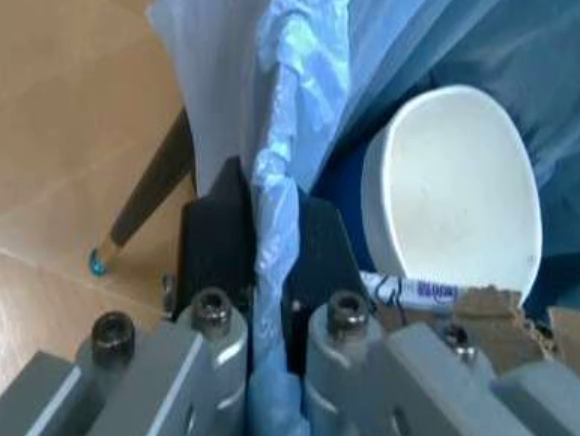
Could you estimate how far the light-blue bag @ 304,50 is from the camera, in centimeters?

10.7 cm

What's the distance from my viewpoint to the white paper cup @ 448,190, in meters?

0.239 m

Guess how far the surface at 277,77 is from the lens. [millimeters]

106 mm

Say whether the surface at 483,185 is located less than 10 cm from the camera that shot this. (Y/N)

N

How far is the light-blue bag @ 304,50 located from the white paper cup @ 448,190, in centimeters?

15.0 cm

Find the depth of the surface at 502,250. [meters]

0.244 m

